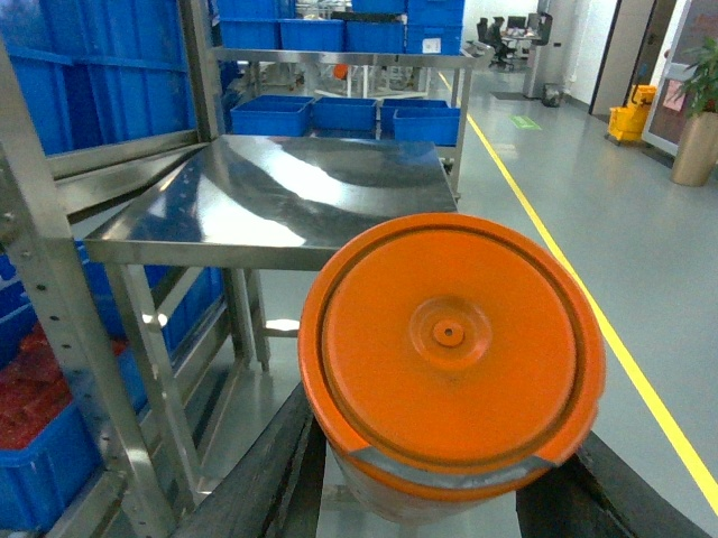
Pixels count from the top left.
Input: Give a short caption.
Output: Orange-lidded container held in a gripper
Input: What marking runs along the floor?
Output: A yellow line
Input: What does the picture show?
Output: A gripper holds a container with a round orange lid in a workspace with a metal table, blue bins and a grey floor.
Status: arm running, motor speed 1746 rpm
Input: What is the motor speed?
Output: 1746 rpm
Input: Which would the camera see as farther away: the round orange cap located at (x=449, y=349) or point (x=18, y=189)?
Output: point (x=18, y=189)
